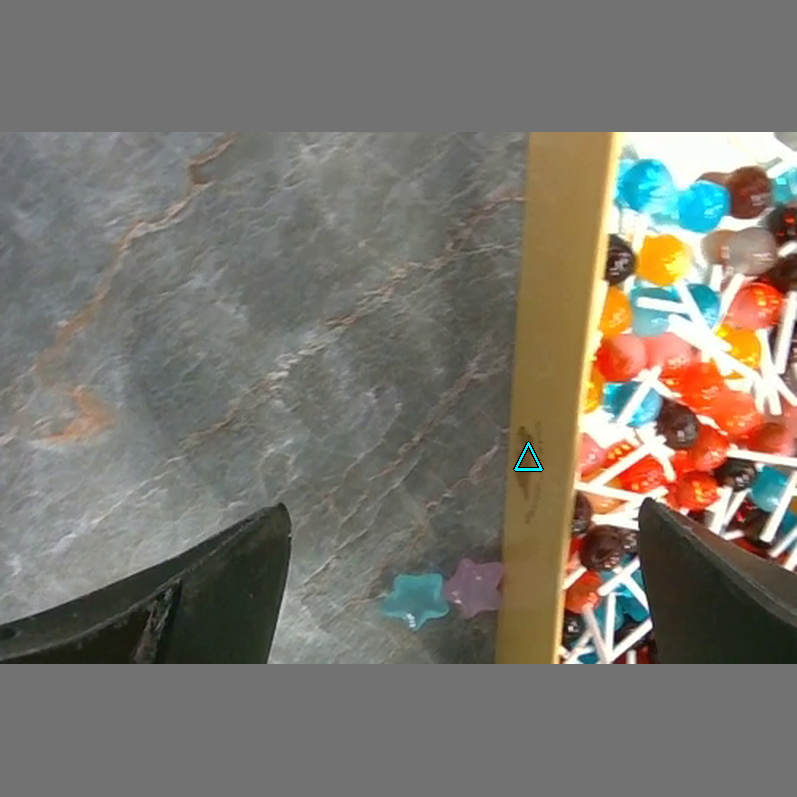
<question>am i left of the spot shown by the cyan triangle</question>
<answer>Yes.</answer>
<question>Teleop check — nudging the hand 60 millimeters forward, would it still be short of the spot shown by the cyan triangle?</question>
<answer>No.</answer>
